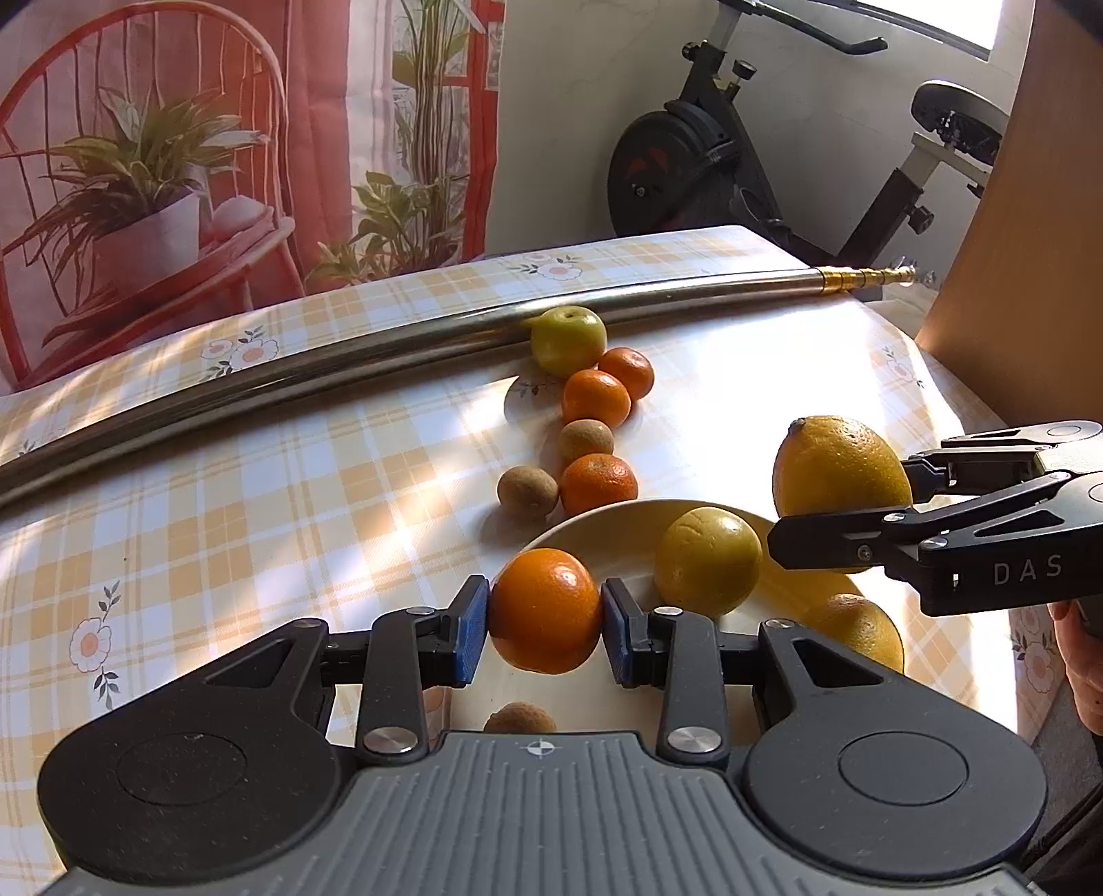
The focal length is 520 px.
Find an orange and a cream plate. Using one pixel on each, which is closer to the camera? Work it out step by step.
Orange: at (545, 604), depth ≈ 13.4 cm
Cream plate: at (614, 540), depth ≈ 22.9 cm
Compare the depths: 13.4 < 22.9
Closer to the camera: orange
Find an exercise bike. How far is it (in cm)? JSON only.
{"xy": [683, 169], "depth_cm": 106.8}
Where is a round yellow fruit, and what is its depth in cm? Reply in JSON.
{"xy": [710, 555], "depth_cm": 19.6}
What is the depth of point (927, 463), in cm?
17.5
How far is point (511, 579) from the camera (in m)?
0.141
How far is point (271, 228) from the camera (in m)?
0.569
